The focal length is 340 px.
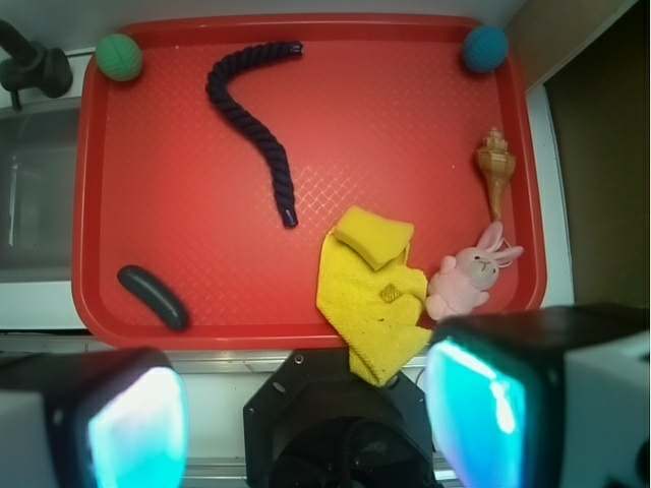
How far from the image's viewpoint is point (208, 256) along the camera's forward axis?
0.294 metres

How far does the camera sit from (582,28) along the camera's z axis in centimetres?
21.0

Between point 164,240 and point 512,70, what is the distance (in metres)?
0.351

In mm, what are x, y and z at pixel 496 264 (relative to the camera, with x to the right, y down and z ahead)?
(156, 13, 274)

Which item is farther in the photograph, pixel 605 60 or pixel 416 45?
pixel 416 45

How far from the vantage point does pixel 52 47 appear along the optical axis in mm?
299

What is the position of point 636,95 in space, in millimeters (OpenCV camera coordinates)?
(241, -114, 214)

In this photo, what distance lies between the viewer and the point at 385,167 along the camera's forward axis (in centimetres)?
30.4

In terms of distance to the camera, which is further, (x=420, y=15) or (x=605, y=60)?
(x=420, y=15)

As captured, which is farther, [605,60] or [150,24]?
[150,24]

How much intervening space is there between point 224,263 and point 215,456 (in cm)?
16.7

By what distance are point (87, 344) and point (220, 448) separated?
14.8 centimetres

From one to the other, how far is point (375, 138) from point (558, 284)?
219 millimetres

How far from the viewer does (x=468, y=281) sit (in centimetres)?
26.9

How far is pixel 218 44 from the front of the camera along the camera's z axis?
1.012ft

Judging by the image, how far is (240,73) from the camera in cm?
30.7

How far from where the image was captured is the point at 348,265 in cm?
28.6

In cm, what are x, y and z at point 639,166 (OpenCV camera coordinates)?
(24.7, -6.2, 22.3)

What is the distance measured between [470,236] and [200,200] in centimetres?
24.4

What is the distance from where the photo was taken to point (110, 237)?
29.3 centimetres
